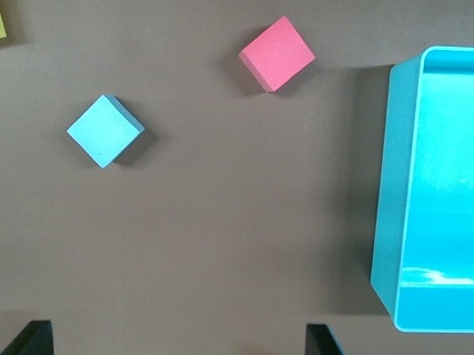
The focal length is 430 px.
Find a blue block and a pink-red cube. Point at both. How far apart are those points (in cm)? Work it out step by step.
Blue block: at (106, 128), depth ≈ 49.5 cm
Pink-red cube: at (279, 53), depth ≈ 47.8 cm
Difference across the image ≈ 21.3 cm
Depth difference = 49.5 - 47.8 = 1.7 cm
Straight-line distance = √(difference across the image² + depth difference²) = √(21.3² + 1.7²) = 21.4 cm
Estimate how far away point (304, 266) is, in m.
0.586
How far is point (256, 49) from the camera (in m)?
0.475
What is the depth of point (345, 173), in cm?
56.5
